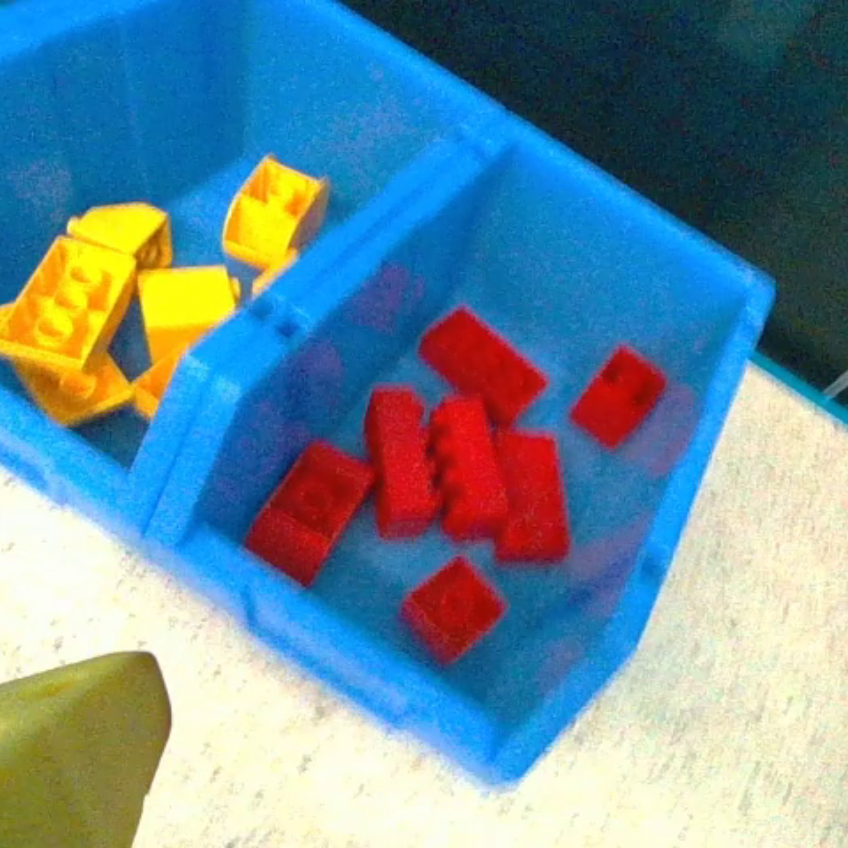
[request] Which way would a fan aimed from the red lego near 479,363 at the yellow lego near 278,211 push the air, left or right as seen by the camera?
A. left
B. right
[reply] A. left
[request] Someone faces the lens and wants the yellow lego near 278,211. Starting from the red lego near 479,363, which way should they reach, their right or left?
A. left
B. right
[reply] B. right
